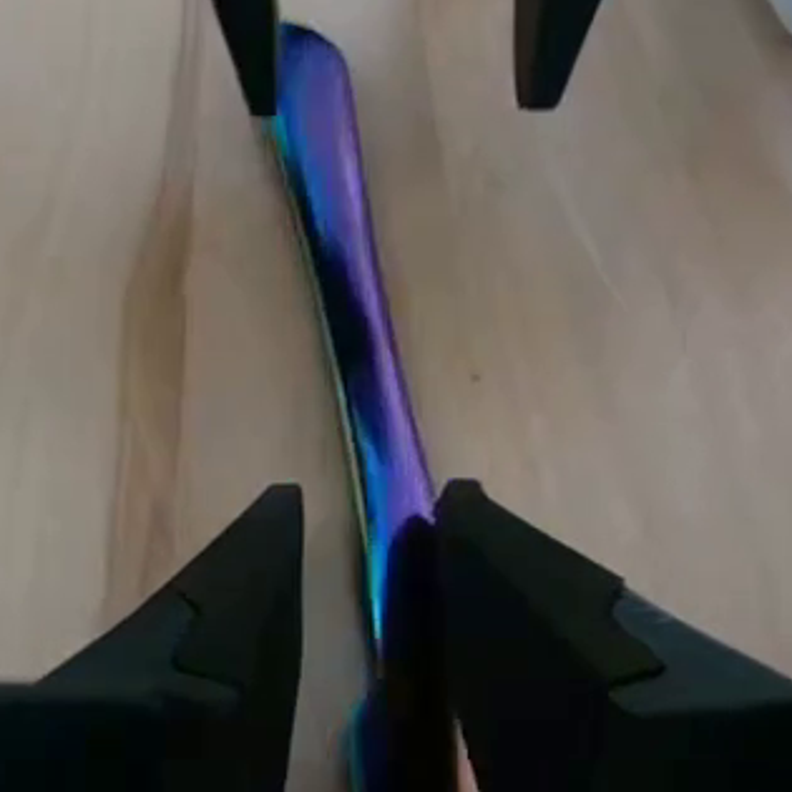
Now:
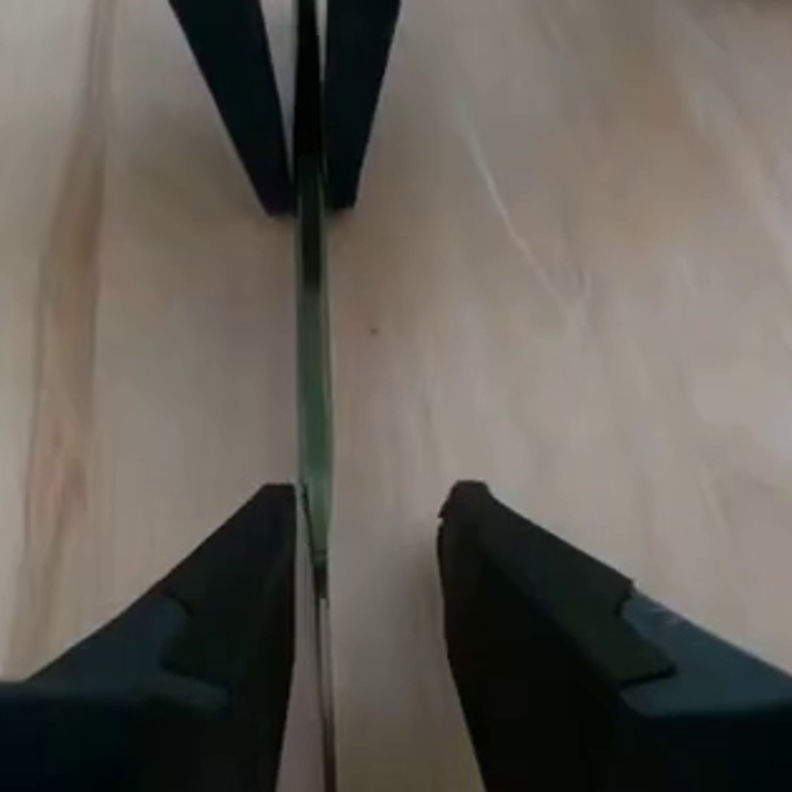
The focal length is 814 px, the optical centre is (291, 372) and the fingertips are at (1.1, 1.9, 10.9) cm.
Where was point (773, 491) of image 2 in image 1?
out of view
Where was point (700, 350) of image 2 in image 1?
out of view
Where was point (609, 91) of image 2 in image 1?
[701, 156]
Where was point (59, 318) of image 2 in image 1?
[145, 349]
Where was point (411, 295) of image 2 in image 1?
[512, 345]
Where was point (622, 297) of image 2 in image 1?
[729, 362]
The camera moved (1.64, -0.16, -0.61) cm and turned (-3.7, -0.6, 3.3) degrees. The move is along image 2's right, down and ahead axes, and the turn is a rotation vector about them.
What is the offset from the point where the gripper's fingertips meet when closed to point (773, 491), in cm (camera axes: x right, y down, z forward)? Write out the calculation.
Match in image 1: out of view, so can't triangulate
Depth ≈ 11.9 cm
Right of the camera = (x − centre x) × depth ÷ focal length = (773 − 291) × 11.9 ÷ 814 = 7.0 cm
Down from the camera = (y − centre y) × depth ÷ focal length = (491 − 372) × 11.9 ÷ 814 = 1.7 cm
From the fingertips = (right, down, depth) − fingertips = (7.0, 1.7, 11.9) − (1.1, 1.9, 10.9) = (5.9, -0.2, 1.0) cm
Between the fingers? no
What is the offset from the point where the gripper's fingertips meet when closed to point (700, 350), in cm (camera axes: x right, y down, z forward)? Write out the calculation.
Match in image 1: out of view, so can't triangulate
Depth ≈ 13.0 cm
Right of the camera = (x − centre x) × depth ÷ focal length = (700 − 291) × 13.0 ÷ 814 = 6.5 cm
Down from the camera = (y − centre y) × depth ÷ focal length = (350 − 372) × 13.0 ÷ 814 = -0.4 cm
From the fingertips = (right, down, depth) − fingertips = (6.5, -0.4, 13.0) − (1.1, 1.9, 10.9) = (5.4, -2.3, 2.1) cm
Between the fingers? no
